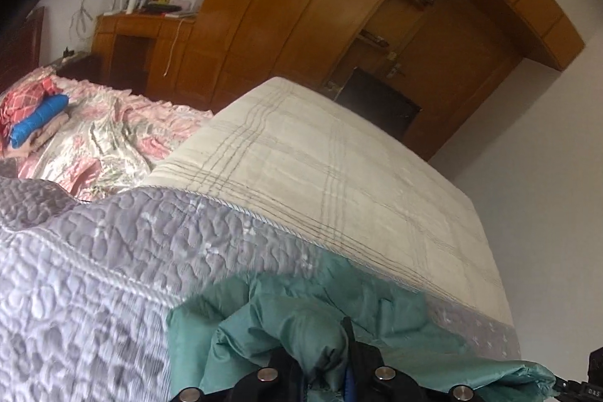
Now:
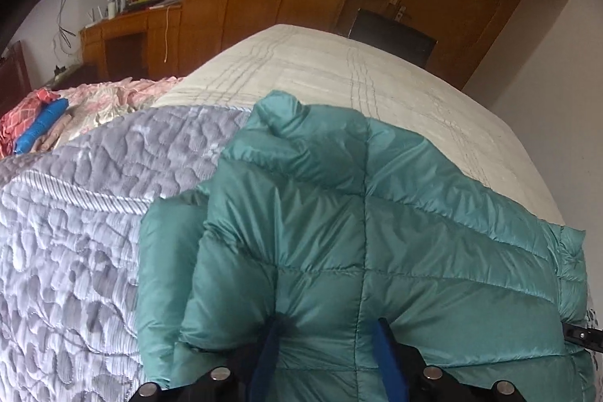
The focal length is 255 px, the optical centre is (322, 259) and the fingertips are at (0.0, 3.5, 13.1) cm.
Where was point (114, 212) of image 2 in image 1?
[129, 292]
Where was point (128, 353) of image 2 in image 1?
out of view
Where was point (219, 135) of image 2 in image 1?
[212, 233]
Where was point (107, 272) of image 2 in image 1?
[128, 345]
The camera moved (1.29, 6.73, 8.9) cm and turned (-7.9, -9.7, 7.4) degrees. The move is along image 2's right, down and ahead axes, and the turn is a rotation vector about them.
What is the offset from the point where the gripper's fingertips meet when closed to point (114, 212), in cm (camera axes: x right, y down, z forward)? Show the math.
Match in image 1: (129, 292)
Lens distortion: too large to triangulate
Estimated depth ≈ 15.8 cm
Right of the camera ≈ -17.4 cm
Down from the camera ≈ -3.9 cm
From the fingertips = (right, down, depth) - fingertips = (-17.4, -3.9, 15.8) - (0.0, 3.5, 13.1) = (-17.4, -7.4, 2.7) cm
Between the fingers? no
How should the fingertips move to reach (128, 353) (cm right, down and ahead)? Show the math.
Match in image 1: out of view, so can't triangulate
Estimated depth ≈ 12.3 cm
Right of the camera ≈ -12.7 cm
Down from the camera ≈ 6.2 cm
From the fingertips = (right, down, depth) - fingertips = (-12.7, 6.2, 12.3) - (0.0, 3.5, 13.1) = (-12.7, 2.7, -0.8) cm
Between the fingers? no
